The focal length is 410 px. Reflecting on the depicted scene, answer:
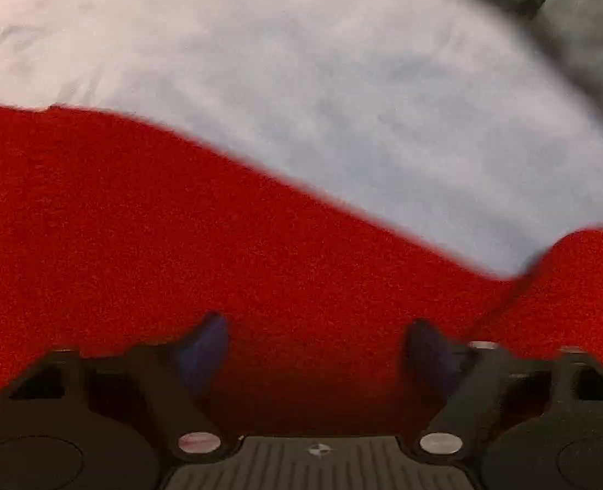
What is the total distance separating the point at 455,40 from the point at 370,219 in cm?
21.1

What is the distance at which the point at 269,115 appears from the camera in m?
0.21

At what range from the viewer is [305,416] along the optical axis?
0.13 m

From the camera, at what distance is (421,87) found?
24.1 cm

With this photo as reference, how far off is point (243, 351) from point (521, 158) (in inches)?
7.59

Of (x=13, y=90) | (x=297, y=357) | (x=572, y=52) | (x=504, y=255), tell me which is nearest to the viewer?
(x=297, y=357)

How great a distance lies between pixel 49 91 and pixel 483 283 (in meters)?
0.27

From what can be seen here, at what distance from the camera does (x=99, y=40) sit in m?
0.24

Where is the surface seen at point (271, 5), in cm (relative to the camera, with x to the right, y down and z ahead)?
(-2.6, -18.5, 28.0)

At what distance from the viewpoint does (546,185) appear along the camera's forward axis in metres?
0.21

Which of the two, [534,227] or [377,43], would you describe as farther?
[377,43]

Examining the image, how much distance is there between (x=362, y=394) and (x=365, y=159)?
0.12m

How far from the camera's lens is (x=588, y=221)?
7.83 inches

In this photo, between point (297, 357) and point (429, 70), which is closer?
point (297, 357)

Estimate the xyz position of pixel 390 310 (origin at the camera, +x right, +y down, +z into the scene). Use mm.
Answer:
(34, 25, 154)

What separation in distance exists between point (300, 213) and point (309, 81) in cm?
10.4

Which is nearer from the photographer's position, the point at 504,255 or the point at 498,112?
the point at 504,255

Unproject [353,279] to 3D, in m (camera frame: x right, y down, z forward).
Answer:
(0.020, 0.013, 0.159)

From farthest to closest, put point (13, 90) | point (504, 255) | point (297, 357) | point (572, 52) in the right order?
1. point (572, 52)
2. point (13, 90)
3. point (504, 255)
4. point (297, 357)

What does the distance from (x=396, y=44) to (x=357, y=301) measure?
207mm

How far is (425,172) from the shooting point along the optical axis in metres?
0.20

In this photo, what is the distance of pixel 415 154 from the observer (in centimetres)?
20.8

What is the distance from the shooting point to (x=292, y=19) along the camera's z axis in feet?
0.89
